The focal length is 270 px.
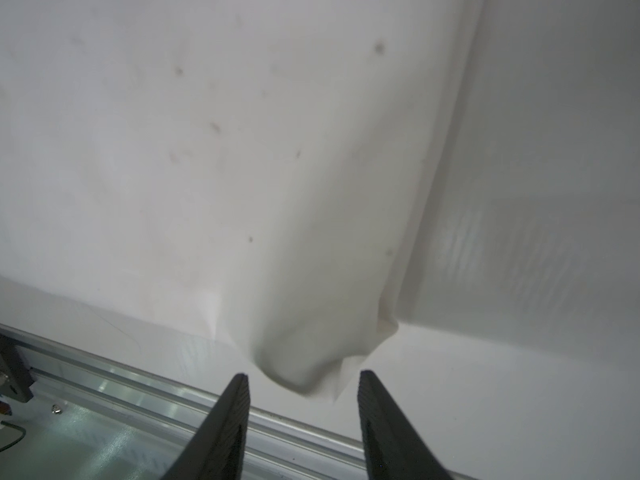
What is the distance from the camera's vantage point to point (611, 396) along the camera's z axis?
118 millimetres

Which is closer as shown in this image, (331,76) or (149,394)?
(331,76)

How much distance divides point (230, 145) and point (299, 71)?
0.034m

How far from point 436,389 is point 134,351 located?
0.621ft

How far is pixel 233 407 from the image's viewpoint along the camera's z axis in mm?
75

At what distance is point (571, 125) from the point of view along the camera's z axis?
81mm

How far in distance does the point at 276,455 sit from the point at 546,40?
0.240m

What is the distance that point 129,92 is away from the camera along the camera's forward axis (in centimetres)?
9.8

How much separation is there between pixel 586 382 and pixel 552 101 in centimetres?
10.6

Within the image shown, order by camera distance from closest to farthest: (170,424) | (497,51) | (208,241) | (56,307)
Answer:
1. (497,51)
2. (208,241)
3. (56,307)
4. (170,424)

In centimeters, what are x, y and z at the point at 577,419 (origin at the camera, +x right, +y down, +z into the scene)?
(11.1, 7.3, 12.6)

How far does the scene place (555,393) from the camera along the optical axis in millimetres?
123

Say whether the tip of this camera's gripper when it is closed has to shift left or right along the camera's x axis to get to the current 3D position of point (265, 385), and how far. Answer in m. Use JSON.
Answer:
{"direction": "left", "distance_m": 0.027}

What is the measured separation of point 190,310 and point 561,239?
0.539ft

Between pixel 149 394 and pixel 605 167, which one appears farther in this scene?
pixel 149 394

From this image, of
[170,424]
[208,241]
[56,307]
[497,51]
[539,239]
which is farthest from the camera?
[170,424]

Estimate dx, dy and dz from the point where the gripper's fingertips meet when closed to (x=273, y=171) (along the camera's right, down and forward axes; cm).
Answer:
(-1.1, -7.3, 0.1)

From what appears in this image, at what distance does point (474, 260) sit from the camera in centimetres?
10.5

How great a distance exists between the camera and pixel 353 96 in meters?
0.082

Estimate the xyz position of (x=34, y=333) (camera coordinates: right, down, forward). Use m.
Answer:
(-0.226, 0.069, 0.197)

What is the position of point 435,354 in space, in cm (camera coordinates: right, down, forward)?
(5.2, 4.9, 12.7)

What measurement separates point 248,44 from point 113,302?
0.159m

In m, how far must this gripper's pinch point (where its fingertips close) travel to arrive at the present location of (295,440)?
0.110

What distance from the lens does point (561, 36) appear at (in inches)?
2.87

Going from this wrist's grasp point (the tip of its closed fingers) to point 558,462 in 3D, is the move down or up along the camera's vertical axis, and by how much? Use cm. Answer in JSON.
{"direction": "down", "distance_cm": 5.0}

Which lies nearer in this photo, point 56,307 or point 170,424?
point 56,307

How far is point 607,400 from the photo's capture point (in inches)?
4.67
